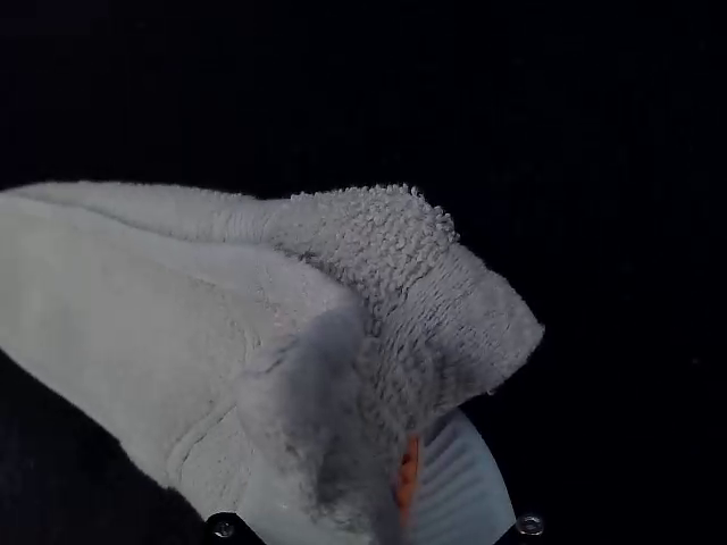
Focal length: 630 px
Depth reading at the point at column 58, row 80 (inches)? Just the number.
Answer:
14.1
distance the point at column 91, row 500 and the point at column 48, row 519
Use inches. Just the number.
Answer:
1.7
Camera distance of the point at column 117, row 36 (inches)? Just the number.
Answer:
13.1
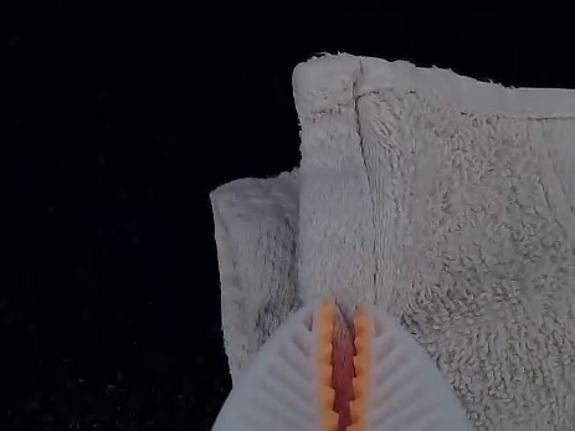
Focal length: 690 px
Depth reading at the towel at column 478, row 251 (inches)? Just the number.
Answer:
5.7
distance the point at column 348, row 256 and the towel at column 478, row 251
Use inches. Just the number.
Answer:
1.2
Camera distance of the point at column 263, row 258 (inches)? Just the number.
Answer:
6.0
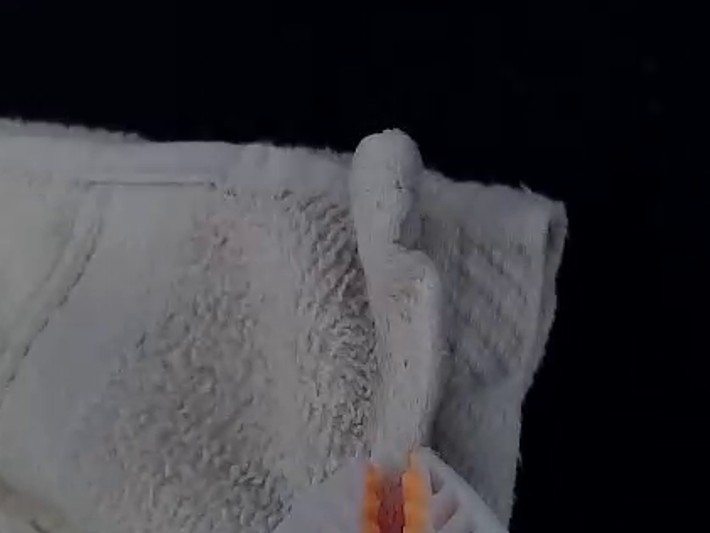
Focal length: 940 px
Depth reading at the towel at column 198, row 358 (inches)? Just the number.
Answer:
6.4
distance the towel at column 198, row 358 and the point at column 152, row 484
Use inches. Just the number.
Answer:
1.0
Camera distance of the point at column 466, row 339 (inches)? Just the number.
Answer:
5.6
